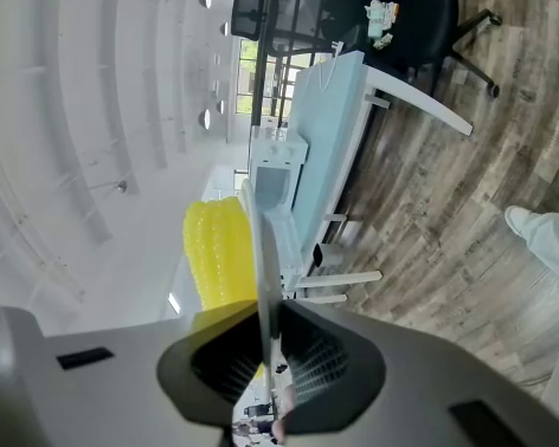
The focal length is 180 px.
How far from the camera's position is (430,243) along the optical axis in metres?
0.89

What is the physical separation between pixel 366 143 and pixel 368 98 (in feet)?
1.35

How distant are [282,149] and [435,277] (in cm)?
110.1

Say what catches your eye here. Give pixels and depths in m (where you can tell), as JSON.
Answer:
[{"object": "plate", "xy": [264, 251]}, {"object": "cob", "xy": [216, 251], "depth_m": 0.102}]

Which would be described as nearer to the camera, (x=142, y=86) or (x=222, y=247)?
(x=222, y=247)

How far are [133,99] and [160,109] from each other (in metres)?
1.01

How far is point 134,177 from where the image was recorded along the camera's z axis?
333.5 centimetres

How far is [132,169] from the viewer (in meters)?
3.22

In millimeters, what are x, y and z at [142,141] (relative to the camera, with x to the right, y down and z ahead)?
(-3279, -1939, 3411)

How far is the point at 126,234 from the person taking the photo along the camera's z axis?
2864 millimetres

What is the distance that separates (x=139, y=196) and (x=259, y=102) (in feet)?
13.35

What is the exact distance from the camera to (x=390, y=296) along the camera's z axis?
1.17 m

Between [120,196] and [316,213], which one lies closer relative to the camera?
[316,213]

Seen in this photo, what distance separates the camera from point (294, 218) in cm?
97.0

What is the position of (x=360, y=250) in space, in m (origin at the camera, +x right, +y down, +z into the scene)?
(0.743, 0.249, 1.563)

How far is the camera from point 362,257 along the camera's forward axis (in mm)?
1526

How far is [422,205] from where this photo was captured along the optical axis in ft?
3.09
